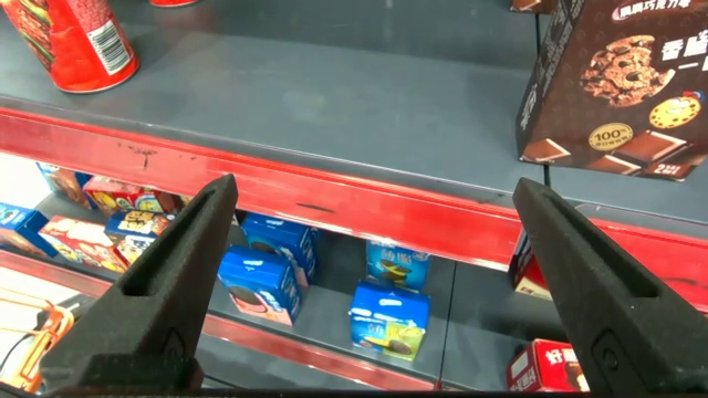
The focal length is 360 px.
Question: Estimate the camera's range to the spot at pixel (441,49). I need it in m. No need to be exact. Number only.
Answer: 0.32

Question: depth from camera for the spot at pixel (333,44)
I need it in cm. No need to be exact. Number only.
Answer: 33

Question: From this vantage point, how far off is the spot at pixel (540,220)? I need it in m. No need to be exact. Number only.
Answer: 0.11

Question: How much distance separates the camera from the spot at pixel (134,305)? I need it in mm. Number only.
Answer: 70

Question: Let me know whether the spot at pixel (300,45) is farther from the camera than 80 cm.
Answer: No.

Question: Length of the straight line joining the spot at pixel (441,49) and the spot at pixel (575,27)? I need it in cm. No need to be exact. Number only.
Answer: 17

